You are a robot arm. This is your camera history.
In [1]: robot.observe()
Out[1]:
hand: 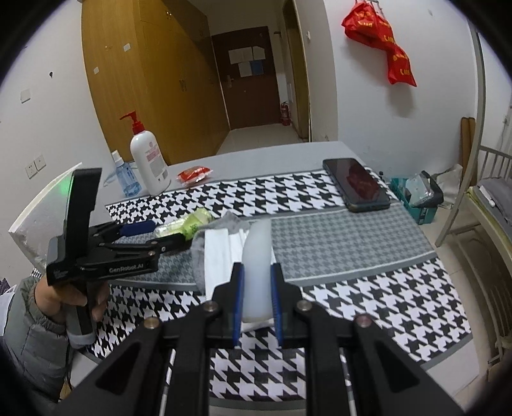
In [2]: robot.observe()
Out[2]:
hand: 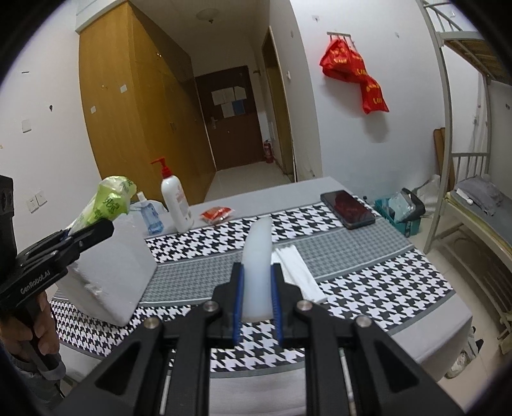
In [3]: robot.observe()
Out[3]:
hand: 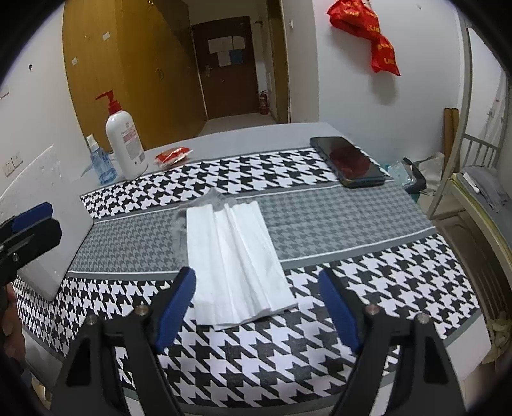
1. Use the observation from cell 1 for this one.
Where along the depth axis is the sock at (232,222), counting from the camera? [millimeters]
259
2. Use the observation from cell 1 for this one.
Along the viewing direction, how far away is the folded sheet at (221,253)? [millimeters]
214
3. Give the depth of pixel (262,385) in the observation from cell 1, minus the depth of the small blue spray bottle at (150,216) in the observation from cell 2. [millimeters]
-376
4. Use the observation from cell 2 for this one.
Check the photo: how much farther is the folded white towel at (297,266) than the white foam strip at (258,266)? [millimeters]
171
